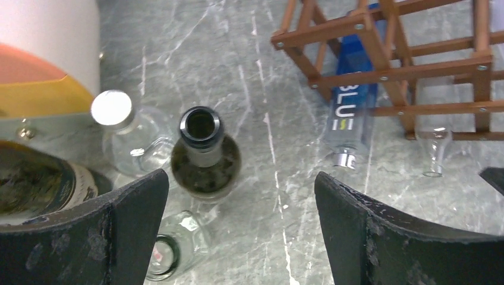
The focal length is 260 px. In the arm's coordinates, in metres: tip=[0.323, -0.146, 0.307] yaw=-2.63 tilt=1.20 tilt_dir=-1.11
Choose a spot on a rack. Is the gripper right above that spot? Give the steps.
Rack: at (471, 70)
Where the gripper would land: (220, 208)
Offset right in the picture ≈ 0.283 m
Offset up in the picture ≈ 0.153 m
Picture right, in the arm's axes = (cos(yaw), sin(yaw)) = (cos(-2.63), sin(-2.63)) = (-0.872, -0.490)
Picture up, in the arm's axes = (-sin(yaw), cos(yaw)) = (0.490, -0.872)
Move = offset right × picture right + offset up × picture up = 0.283 × (-0.872, -0.490) + 0.153 × (0.490, -0.872) = (-0.172, -0.272) m
Target = tip + move = (0.323, -0.146) + (-0.172, -0.272) = (0.151, -0.418) m
Length of the move = √((-0.172)² + (-0.272)²) = 0.322 m
Lined up (within 0.02 m)? 0.322 ≥ 0.02, so no
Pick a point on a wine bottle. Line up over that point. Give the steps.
Wine bottle: at (47, 184)
Where the gripper would land: (220, 208)
Offset right in the picture ≈ -0.184 m
Offset up in the picture ≈ 0.008 m
Picture right, in the arm's axes = (cos(yaw), sin(yaw)) = (cos(-2.63), sin(-2.63)) = (-0.872, -0.490)
Picture up, in the arm's axes = (-sin(yaw), cos(yaw)) = (0.490, -0.872)
Move = offset right × picture right + offset up × picture up = -0.184 × (-0.872, -0.490) + 0.008 × (0.490, -0.872) = (0.164, 0.083) m
Target = tip + move = (0.323, -0.146) + (0.164, 0.083) = (0.487, -0.063) m
Length of the move = √(0.164² + 0.083²) = 0.184 m
Lined up to begin with (within 0.02 m)? 0.184 ≥ 0.02, so no
